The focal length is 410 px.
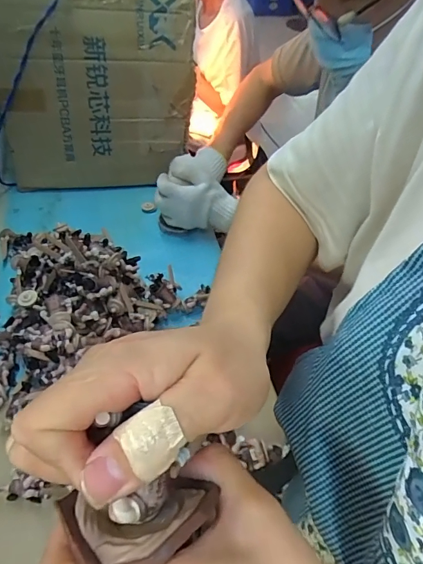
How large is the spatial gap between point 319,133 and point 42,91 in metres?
0.638

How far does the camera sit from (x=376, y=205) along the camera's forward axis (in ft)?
0.864

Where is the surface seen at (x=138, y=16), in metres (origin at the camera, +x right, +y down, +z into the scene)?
(-0.130, -0.472, 0.710)

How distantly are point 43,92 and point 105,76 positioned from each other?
4.62 inches

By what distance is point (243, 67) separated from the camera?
129.1 cm

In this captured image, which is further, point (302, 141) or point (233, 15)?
point (233, 15)

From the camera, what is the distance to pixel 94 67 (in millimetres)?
737

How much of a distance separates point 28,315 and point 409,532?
557 mm

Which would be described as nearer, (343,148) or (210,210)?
(343,148)

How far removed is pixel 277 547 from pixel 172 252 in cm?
65.9

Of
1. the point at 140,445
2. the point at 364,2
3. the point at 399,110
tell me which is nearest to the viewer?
the point at 140,445

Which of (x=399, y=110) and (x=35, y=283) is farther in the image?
(x=35, y=283)

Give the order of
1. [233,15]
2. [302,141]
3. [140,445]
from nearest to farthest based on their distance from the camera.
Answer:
[140,445]
[302,141]
[233,15]

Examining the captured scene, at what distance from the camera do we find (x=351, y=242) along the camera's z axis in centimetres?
29.9

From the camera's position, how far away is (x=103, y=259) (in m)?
0.582

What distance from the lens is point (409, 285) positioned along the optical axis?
0.665ft

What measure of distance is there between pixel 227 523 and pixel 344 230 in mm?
206

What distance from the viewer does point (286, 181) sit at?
321 millimetres

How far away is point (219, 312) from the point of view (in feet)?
0.753

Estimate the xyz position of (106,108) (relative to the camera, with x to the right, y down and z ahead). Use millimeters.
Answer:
(-207, -341, 787)

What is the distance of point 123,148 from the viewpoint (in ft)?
2.782

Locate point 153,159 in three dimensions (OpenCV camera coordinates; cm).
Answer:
(-12.8, -26.8, 88.4)

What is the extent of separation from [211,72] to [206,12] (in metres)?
0.192
